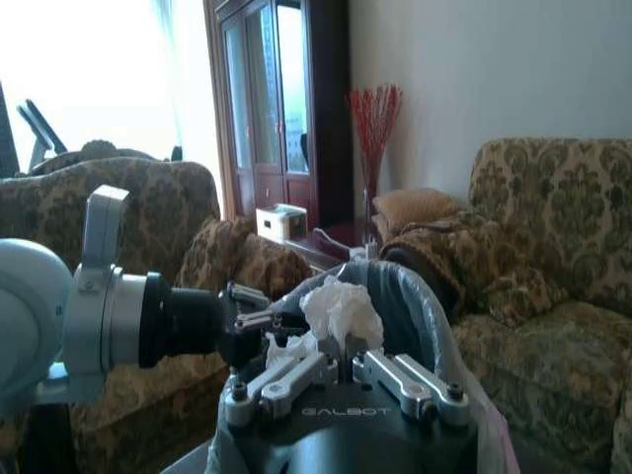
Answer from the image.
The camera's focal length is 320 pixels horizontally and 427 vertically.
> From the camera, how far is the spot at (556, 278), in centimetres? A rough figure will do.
Roughly 141 cm from the viewpoint.
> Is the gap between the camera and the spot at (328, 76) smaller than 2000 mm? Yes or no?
no
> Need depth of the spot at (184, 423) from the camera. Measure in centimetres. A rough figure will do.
It's 109 cm away.
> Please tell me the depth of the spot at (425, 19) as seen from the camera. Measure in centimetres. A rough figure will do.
211 cm or so.
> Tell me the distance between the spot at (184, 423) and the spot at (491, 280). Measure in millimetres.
It comes to 1230 mm.
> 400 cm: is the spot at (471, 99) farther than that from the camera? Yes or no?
no
